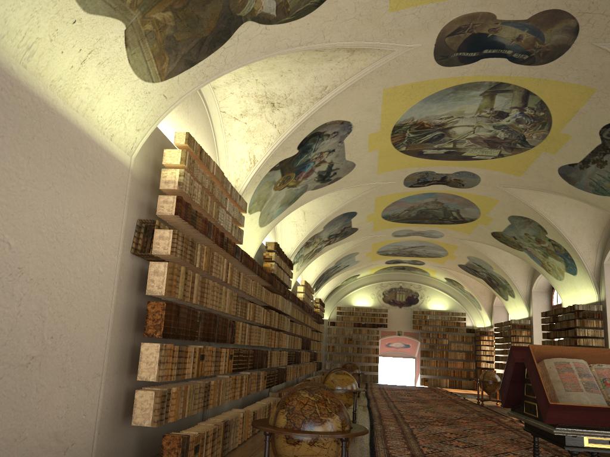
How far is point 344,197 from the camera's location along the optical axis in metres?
17.9

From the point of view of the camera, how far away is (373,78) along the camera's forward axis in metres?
10.5

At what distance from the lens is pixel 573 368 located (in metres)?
5.22

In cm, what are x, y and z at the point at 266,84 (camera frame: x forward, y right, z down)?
(1019, -74, -299)

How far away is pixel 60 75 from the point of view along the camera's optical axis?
17.5 ft

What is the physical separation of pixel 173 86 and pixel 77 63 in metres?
1.85

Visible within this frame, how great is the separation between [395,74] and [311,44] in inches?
99.7

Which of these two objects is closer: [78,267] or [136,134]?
[78,267]

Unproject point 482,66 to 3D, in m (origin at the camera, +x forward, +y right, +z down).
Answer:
(10.50, 3.53, -3.42)

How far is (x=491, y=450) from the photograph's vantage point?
10.6m

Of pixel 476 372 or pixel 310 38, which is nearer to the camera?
pixel 310 38

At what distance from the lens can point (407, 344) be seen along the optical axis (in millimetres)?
36358

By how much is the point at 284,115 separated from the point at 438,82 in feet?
10.8

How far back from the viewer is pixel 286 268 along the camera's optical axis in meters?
17.5

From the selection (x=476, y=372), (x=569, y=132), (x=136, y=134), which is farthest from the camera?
(x=476, y=372)

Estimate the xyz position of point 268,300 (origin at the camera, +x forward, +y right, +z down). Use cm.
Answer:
(1438, -98, 167)

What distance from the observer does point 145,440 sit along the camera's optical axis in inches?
319

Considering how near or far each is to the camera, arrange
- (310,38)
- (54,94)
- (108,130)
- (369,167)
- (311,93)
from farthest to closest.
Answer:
(369,167)
(311,93)
(310,38)
(108,130)
(54,94)

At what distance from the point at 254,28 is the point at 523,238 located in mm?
16140

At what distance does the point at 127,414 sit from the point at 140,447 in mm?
818

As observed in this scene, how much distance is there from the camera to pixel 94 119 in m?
6.09

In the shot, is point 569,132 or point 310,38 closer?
point 310,38

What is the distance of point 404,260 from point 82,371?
90.3 feet
